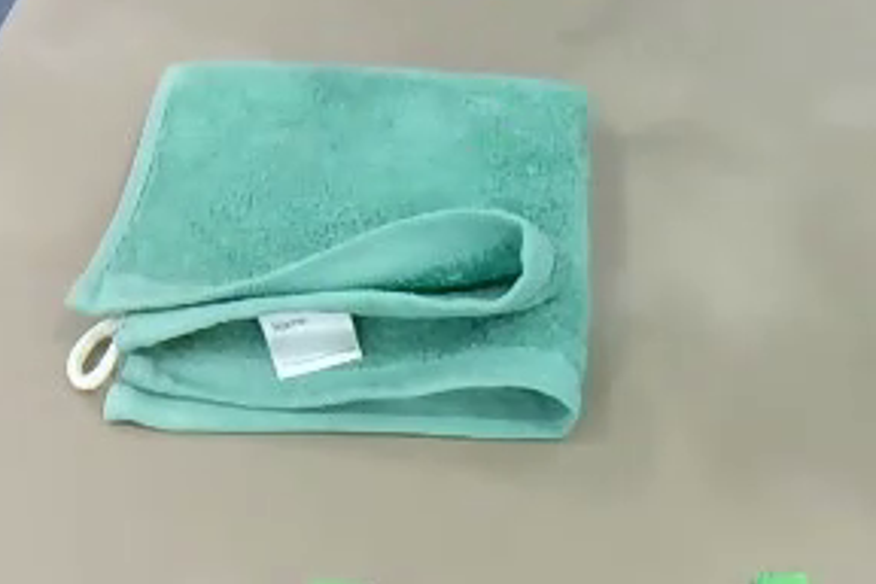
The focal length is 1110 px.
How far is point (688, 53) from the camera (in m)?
0.534
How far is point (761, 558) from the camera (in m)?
0.371
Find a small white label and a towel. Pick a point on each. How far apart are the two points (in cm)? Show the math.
Small white label: at (302, 339), depth ≈ 39.8 cm
Towel: at (457, 299), depth ≈ 39.9 cm
Gap across the image ≈ 5.9 cm
Depth gap = 39.9 - 39.8 = 0.1 cm
Distance = sqrt(gap across the image^2 + depth gap^2) = sqrt(5.9^2 + 0.1^2) = 5.9 cm
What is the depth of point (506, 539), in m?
0.365
